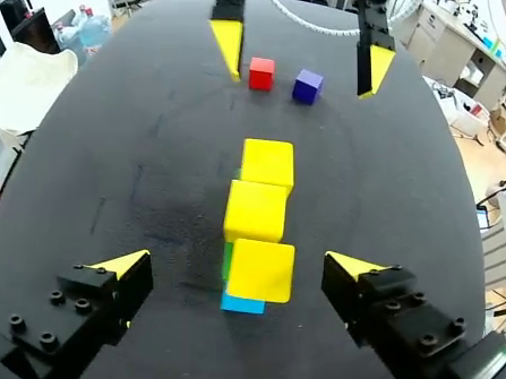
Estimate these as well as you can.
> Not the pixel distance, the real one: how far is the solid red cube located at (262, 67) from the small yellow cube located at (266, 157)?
0.189 meters.
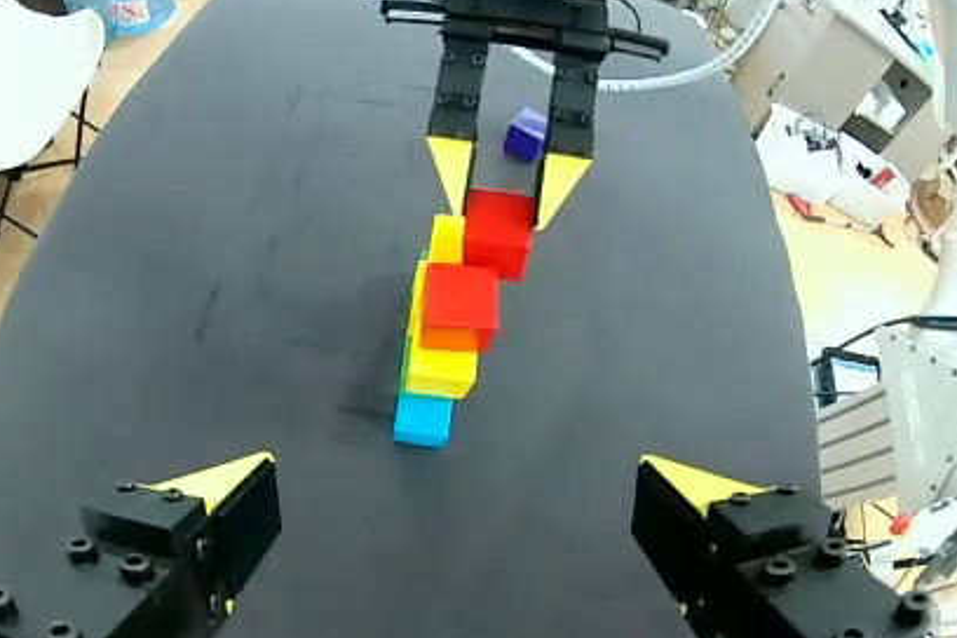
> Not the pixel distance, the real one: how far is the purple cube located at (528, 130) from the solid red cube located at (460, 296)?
0.232 meters.
